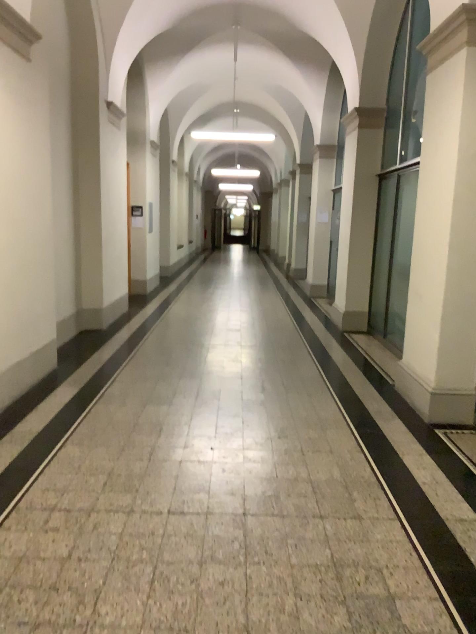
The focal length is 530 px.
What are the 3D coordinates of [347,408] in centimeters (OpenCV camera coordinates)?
(93, 83, 449)

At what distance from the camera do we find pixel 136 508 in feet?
9.30

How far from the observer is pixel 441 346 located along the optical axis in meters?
4.04

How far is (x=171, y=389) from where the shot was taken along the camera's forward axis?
4812mm

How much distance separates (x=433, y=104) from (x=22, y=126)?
3238mm

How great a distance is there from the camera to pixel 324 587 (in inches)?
89.1

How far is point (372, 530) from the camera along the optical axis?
269cm

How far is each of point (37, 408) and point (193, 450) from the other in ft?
4.61

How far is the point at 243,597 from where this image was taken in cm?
219

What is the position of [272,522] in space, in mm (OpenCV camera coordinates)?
(183, 1093, 2734)

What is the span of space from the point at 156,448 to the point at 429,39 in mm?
3599

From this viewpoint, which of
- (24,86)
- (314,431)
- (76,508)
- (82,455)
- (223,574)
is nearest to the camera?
(223,574)

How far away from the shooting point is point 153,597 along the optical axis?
2164 millimetres

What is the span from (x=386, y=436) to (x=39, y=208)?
3443 millimetres

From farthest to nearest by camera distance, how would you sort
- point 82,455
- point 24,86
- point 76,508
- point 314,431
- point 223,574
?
point 24,86 > point 314,431 > point 82,455 > point 76,508 > point 223,574

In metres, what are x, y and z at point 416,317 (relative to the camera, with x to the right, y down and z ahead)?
(1.50, 0.06, 4.45)

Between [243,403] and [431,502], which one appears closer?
[431,502]

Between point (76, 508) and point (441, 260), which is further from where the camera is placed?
point (441, 260)

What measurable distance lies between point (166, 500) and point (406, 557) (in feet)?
4.14

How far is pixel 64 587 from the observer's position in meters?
2.20

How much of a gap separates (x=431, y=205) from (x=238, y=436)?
7.67ft

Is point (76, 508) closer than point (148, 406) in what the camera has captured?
Yes

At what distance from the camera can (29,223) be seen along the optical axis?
4.48 m
